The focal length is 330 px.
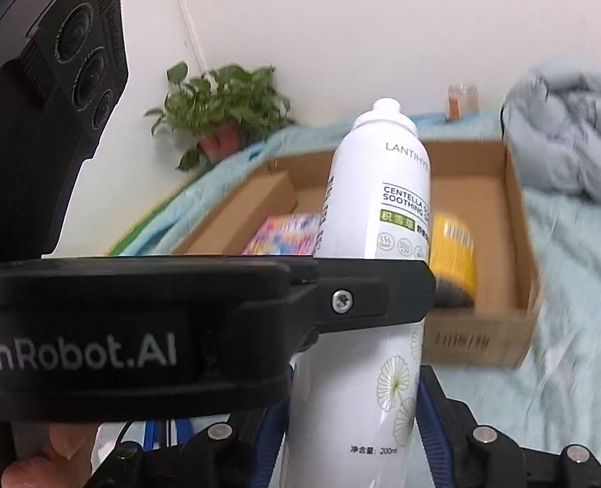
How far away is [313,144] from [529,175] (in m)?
0.642

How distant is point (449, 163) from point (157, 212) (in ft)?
2.940

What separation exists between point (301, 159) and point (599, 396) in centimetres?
59.1

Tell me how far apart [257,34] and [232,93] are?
28.7 centimetres

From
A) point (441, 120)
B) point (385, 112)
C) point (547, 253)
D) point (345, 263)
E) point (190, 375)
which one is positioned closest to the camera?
point (190, 375)

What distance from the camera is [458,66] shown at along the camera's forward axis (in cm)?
78.4

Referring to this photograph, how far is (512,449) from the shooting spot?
0.055m

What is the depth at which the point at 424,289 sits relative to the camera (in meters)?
0.095

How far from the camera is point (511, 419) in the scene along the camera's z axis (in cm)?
19.5

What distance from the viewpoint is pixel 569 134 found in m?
0.362

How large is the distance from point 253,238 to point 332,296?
1.390 ft

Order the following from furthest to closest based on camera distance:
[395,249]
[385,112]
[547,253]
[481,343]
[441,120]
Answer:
[441,120]
[547,253]
[481,343]
[385,112]
[395,249]

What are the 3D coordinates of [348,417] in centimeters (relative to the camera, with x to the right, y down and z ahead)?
(1.4, 5.3, 9.0)

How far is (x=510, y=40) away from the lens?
655 mm

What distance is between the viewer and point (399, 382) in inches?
3.74

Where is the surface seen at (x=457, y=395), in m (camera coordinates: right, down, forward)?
(0.133, 0.130, 0.236)

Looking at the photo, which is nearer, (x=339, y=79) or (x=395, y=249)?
(x=395, y=249)

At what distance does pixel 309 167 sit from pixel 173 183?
0.711m

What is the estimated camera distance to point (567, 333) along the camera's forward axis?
0.224m

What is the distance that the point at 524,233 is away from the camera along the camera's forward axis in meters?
0.272

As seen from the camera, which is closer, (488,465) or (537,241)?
(488,465)

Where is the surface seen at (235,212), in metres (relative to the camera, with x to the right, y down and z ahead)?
(-0.105, -0.051, 0.522)

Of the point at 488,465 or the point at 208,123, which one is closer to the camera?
the point at 488,465
